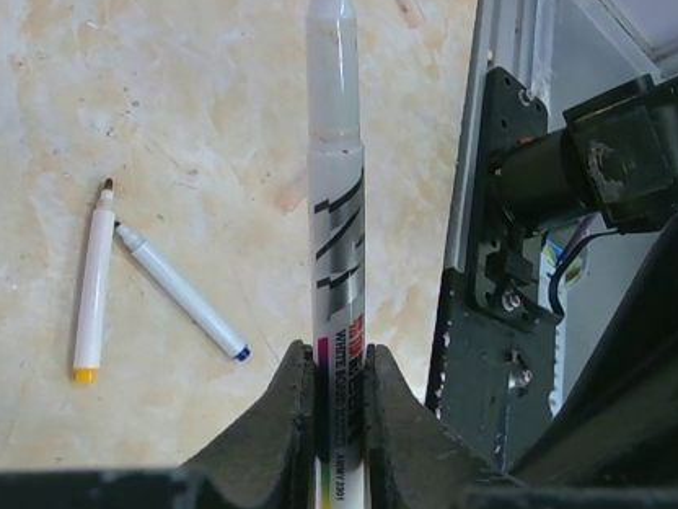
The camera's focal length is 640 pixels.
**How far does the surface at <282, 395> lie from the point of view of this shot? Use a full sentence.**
Seen from the camera, the surface at <282, 395> lies at a depth of 11.0 cm.

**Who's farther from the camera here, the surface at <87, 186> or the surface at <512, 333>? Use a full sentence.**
Checking the surface at <87, 186> against the surface at <512, 333>, the farther from the camera turns out to be the surface at <512, 333>.

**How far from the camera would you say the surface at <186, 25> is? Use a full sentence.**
The surface at <186, 25> appears at a camera distance of 32.7 cm.

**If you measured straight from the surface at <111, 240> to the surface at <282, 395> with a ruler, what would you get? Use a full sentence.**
The distance from the surface at <111, 240> to the surface at <282, 395> is 18.5 cm.

